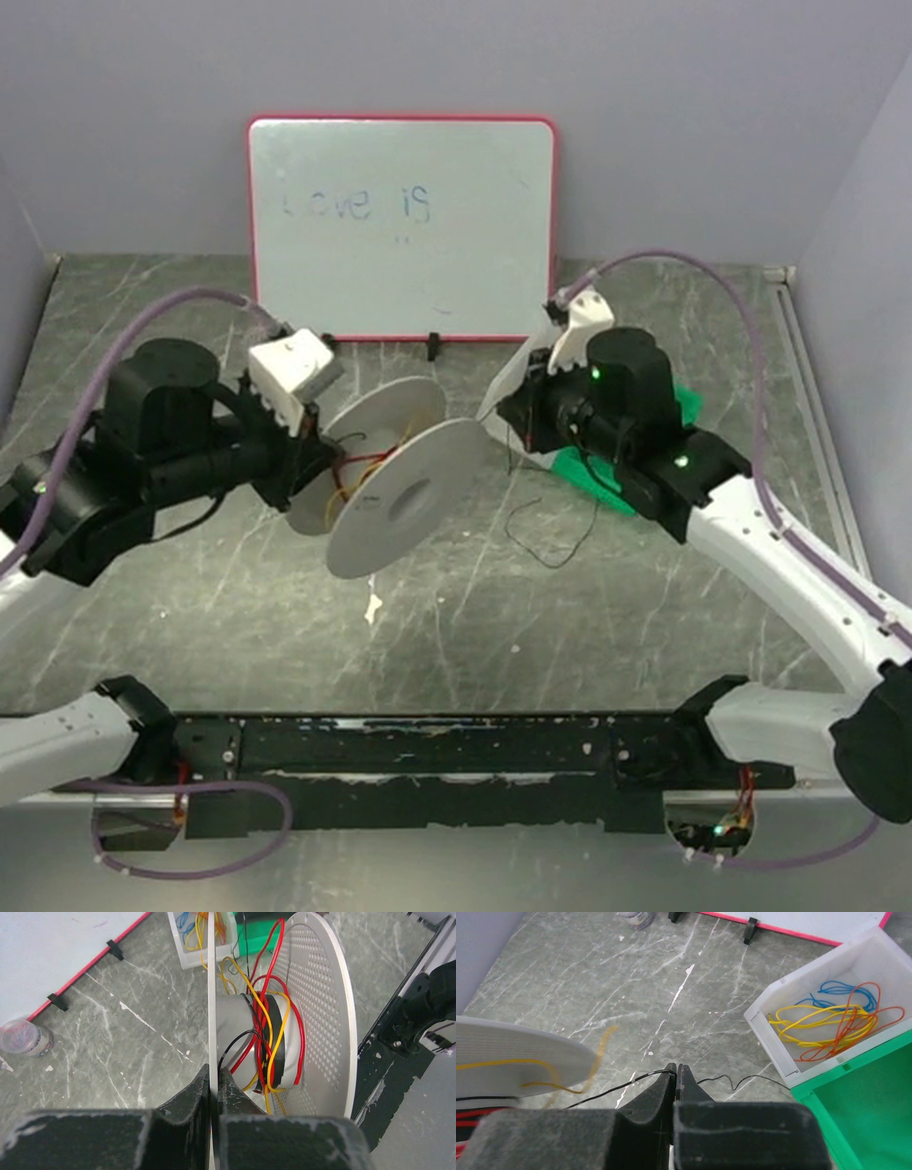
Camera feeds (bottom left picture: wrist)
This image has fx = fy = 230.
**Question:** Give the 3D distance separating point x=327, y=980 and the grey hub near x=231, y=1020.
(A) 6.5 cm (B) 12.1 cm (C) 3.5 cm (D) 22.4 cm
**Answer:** A

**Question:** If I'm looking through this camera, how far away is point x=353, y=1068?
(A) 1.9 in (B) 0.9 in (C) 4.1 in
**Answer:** C

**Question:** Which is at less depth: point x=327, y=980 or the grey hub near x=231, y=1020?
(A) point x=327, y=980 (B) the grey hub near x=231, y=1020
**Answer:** A

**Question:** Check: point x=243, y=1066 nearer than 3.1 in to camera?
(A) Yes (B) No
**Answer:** B

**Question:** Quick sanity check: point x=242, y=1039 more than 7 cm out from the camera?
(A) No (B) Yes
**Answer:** B

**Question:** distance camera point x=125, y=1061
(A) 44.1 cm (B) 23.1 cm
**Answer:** A

